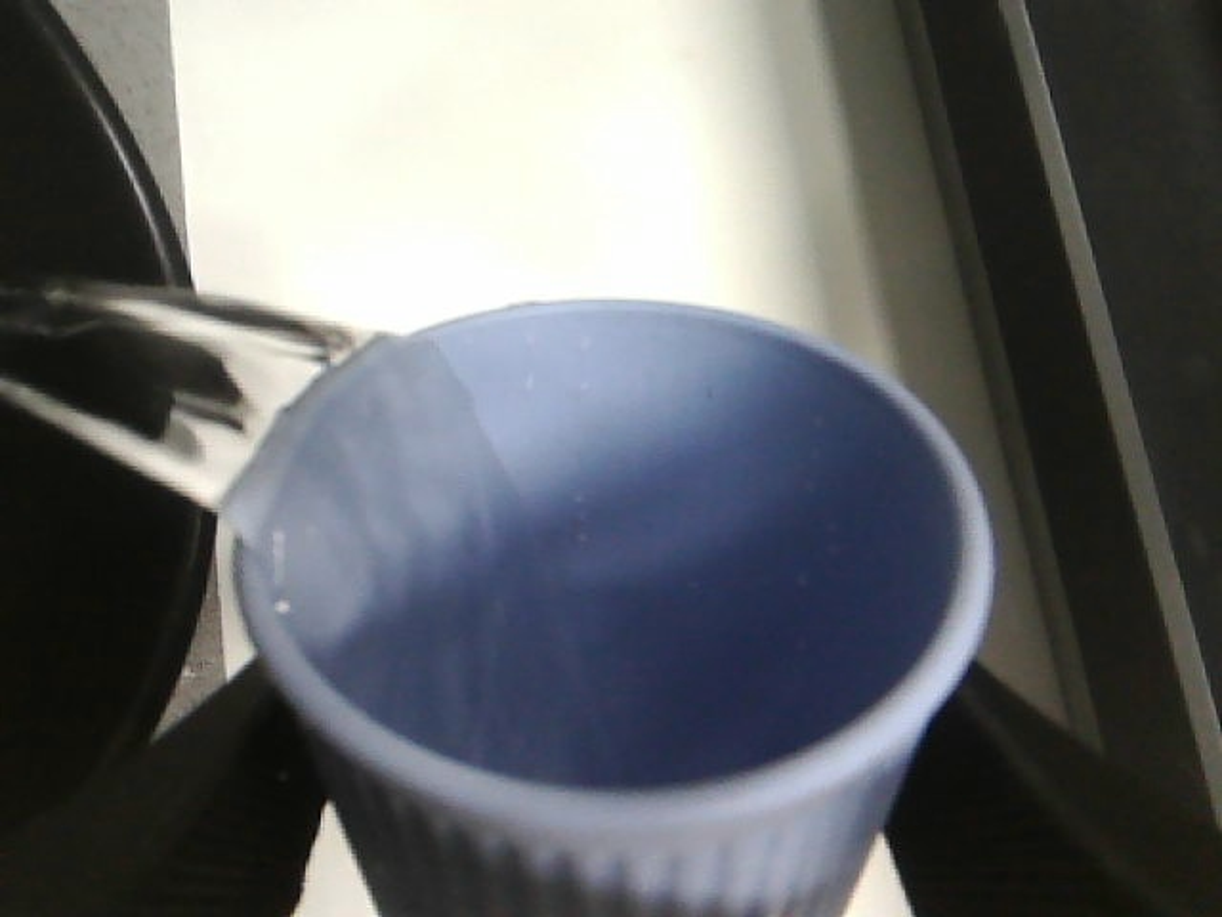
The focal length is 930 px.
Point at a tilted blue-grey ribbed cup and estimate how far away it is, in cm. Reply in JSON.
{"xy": [631, 554], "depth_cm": 14.6}
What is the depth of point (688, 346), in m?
0.13
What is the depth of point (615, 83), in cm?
36.5
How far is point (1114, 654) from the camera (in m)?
0.25
